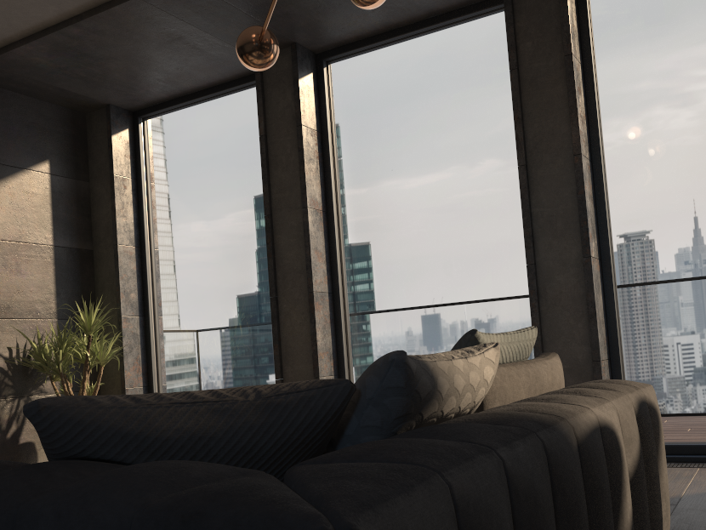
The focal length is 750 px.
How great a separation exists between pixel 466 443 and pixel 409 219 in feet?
13.9

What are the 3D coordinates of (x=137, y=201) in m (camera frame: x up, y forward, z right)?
(0.55, 6.56, -1.88)

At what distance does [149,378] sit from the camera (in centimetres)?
637

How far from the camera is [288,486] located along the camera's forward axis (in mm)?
958

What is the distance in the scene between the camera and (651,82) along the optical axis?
4549 mm

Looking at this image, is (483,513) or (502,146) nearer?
(483,513)

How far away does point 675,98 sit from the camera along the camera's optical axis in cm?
448

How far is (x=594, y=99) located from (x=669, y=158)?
0.58 meters

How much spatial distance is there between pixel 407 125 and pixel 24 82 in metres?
2.98

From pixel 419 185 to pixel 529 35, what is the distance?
3.92 ft

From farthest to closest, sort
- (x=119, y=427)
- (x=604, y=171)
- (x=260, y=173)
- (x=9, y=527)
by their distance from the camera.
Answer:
(x=260, y=173)
(x=604, y=171)
(x=119, y=427)
(x=9, y=527)

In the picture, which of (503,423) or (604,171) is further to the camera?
(604,171)

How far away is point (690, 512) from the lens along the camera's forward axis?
9.83 feet

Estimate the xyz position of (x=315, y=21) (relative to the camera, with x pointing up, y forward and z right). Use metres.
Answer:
(1.64, 5.21, -0.25)

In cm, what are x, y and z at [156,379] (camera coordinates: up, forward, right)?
(-99, 638, -169)

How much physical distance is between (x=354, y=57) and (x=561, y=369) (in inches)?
147

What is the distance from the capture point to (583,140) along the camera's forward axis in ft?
14.8

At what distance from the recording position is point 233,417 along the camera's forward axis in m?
1.20

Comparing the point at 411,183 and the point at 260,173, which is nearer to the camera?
the point at 411,183

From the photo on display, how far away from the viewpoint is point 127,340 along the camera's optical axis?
6.24m

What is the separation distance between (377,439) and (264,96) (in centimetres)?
468

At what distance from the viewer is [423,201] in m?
5.24

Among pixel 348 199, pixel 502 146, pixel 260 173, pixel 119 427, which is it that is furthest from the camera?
pixel 260 173
